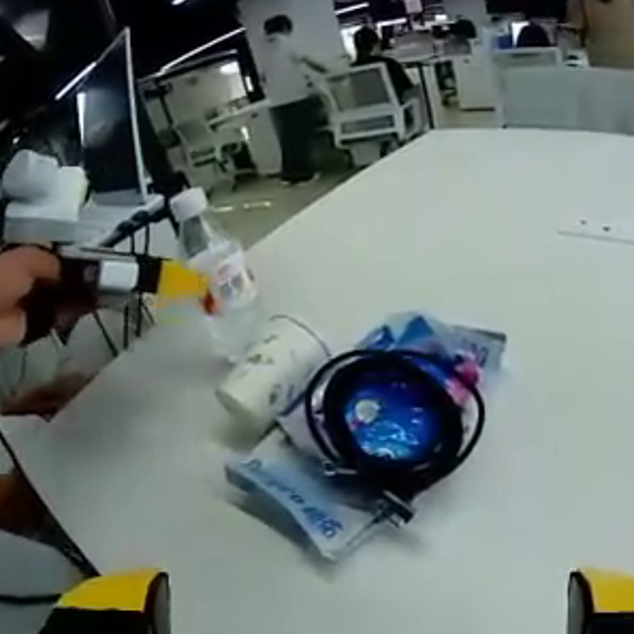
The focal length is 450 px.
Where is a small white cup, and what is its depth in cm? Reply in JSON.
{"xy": [276, 368], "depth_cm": 33.6}
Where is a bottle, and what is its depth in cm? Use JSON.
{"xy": [210, 250], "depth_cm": 36.4}
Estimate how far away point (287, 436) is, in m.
0.327
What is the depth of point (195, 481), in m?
0.339
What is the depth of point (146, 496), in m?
0.338
